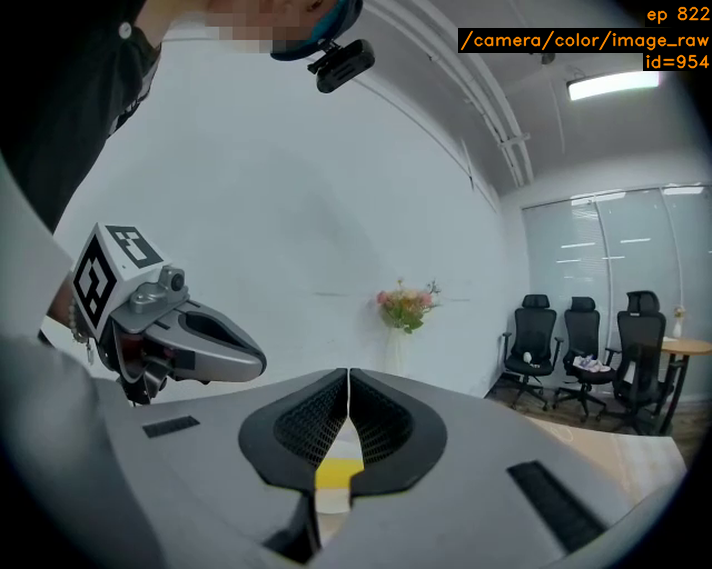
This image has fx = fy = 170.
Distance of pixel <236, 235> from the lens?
approx. 13.1 in

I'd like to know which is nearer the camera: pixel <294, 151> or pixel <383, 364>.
pixel <294, 151>

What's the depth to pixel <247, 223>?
approx. 13.7 in

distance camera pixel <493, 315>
approx. 51.1 in

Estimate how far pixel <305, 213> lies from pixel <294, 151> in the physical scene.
approx. 8.2 in

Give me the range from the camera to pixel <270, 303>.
approx. 14.8 in

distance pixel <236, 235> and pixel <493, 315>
approx. 73.9 in

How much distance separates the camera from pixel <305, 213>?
approx. 16.8 in

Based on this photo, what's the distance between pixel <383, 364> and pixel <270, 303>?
approx. 16.6 in

